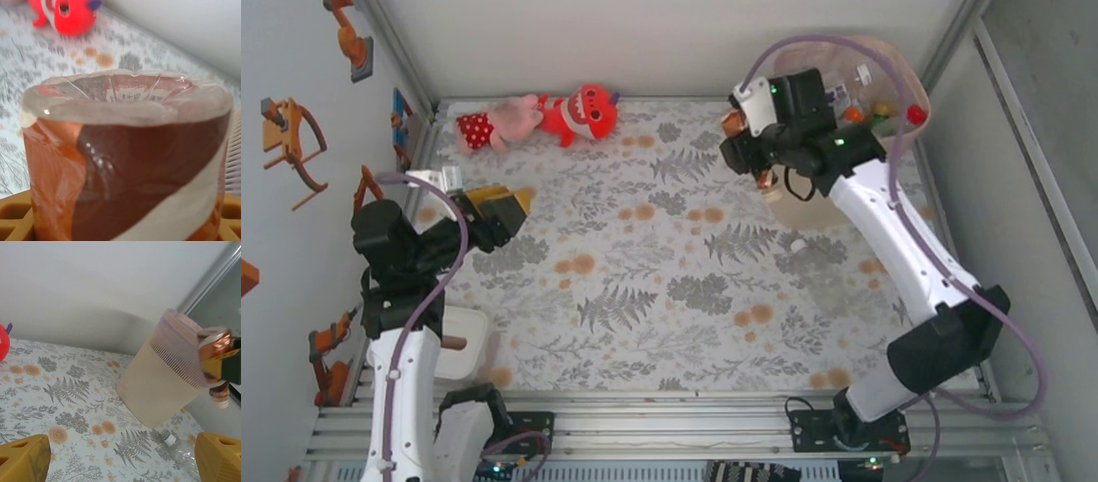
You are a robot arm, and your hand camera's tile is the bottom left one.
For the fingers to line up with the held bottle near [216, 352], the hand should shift 0.173 meters right.
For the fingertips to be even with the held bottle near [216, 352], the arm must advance 0.279 meters.
